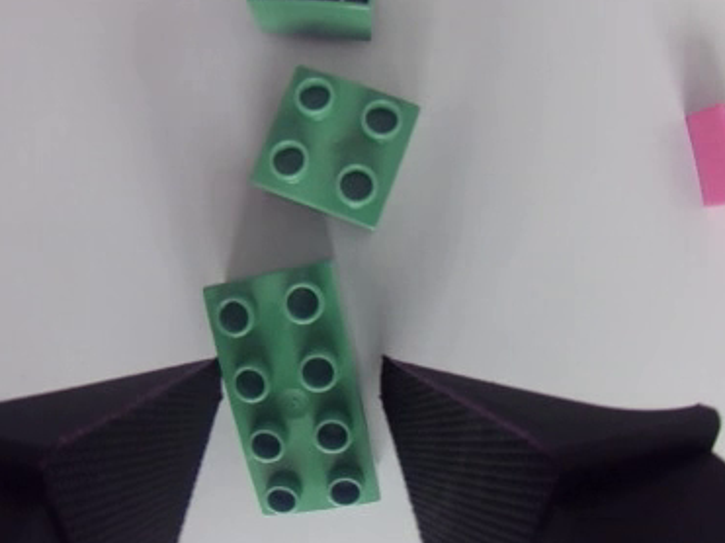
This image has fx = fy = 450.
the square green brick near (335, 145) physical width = 30 mm.
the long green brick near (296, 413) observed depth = 99 mm.
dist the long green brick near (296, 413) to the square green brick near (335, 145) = 62 mm.
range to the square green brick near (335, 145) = 99 mm.
